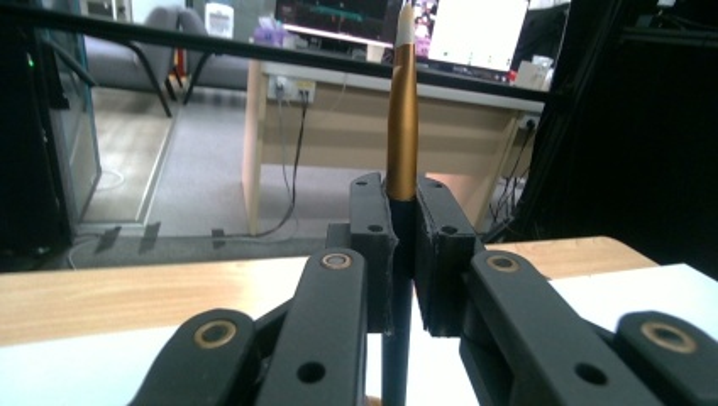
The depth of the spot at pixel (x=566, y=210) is 53.6 inches.
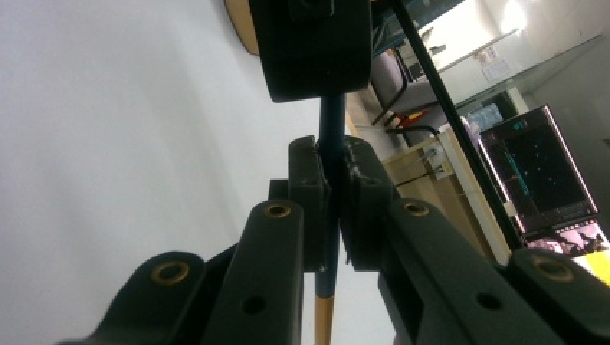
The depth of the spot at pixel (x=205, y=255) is 6.7 inches.
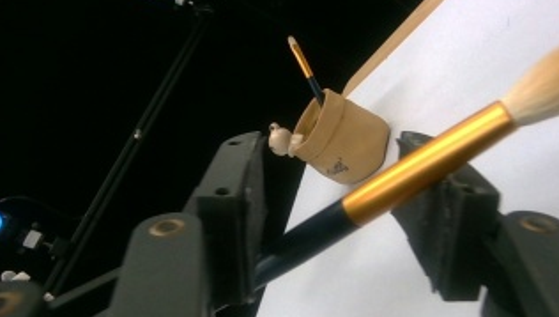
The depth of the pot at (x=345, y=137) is 14.0 inches.
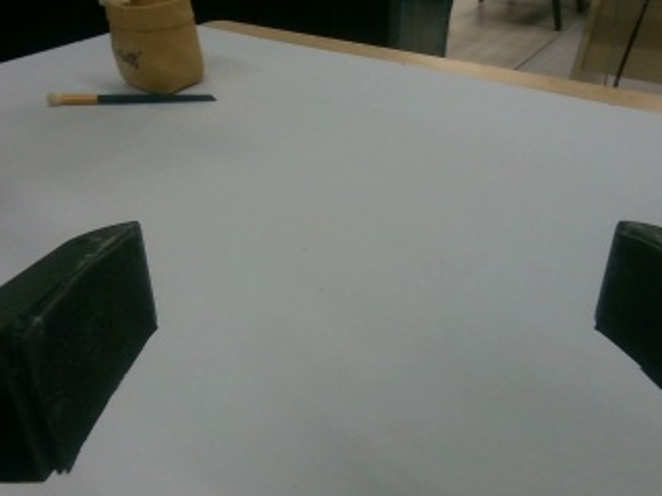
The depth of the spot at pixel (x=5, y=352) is 2.2 inches.
